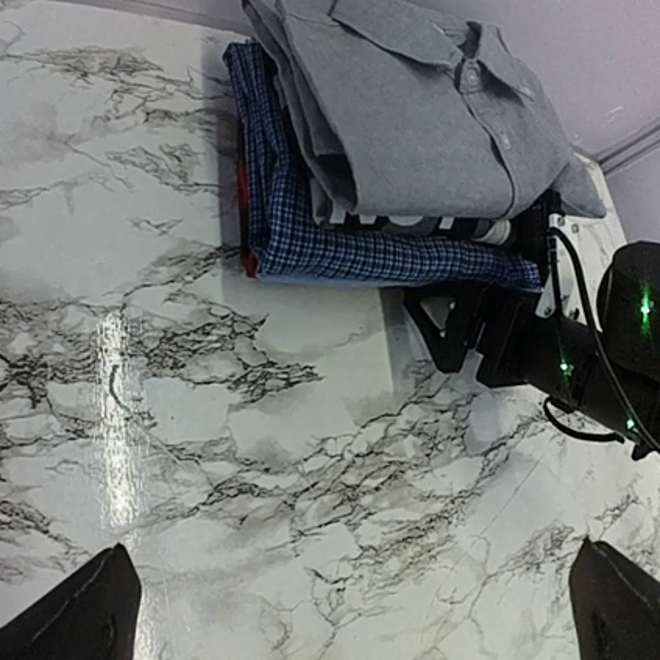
**Please estimate how far the grey cloth at pixel <418, 116> lies ahead of the gripper tips along its pointing axis. Measure in inches.**
10 inches in the pointing direction.

**Aligning with the grey cloth at pixel <418, 116>. Lateral correction? Vertical correction, in inches?**
Jog 2 inches right and 3 inches up.

**Tell me whether the jaws would still fall short of the blue checked shirt at pixel <294, 248> once pushed 6 inches along their axis. Write 1 for yes and 0 for no.**
1

**On which side, left or right, of the fingers is the blue checked shirt at pixel <294, 248>?**
Left, I think.

